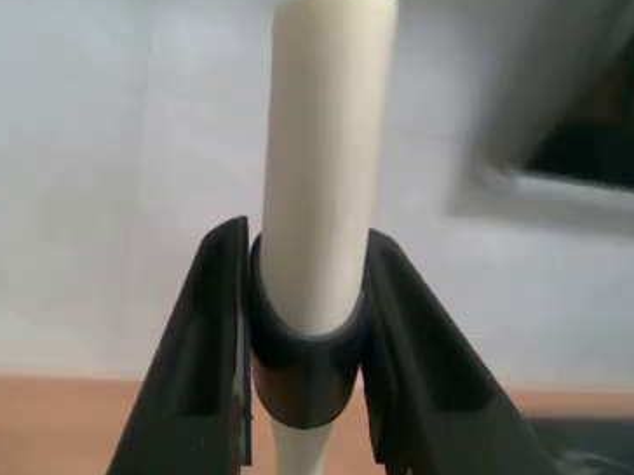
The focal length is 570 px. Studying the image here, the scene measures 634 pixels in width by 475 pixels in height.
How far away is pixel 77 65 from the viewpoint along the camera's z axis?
0.57 m

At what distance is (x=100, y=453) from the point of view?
612mm

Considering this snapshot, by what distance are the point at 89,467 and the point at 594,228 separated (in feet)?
2.60

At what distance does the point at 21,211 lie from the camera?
0.62 metres

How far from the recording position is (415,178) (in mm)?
764

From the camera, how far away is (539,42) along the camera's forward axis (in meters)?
0.73

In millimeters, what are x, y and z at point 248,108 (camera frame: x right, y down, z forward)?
(-81, -147, 652)

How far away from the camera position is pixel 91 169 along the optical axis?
62.5cm

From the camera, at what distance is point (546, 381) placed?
1071 mm

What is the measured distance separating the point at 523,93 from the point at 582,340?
50.8 centimetres

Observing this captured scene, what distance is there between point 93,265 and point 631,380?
1.04 metres

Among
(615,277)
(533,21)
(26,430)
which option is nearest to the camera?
(26,430)

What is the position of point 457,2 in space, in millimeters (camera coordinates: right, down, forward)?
(157, -268, 678)

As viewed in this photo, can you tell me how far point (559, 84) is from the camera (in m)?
0.74

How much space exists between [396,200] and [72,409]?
19.49 inches

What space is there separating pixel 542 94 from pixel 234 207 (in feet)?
1.38

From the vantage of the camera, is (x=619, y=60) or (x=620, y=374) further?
(x=620, y=374)

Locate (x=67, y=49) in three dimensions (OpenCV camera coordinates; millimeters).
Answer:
(-257, -194, 565)

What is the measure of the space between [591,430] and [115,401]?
77.5 cm

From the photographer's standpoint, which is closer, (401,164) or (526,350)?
(401,164)

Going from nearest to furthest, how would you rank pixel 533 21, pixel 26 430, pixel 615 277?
1. pixel 26 430
2. pixel 533 21
3. pixel 615 277

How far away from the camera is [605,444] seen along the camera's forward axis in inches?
37.26

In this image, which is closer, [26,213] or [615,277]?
[26,213]
